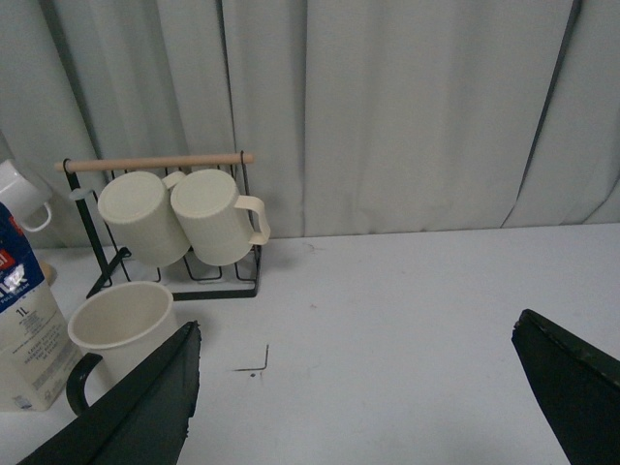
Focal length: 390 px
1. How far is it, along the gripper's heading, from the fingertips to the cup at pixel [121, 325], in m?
0.232 m in the pointing direction.
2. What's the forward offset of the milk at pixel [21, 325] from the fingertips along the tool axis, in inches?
7.0 in in the pointing direction.
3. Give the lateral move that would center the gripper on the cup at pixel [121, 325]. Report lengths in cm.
From here, 21.1 cm to the left.
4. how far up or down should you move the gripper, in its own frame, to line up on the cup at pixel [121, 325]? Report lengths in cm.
It's 21.7 cm down.
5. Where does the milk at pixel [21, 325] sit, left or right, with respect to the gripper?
My answer: left.
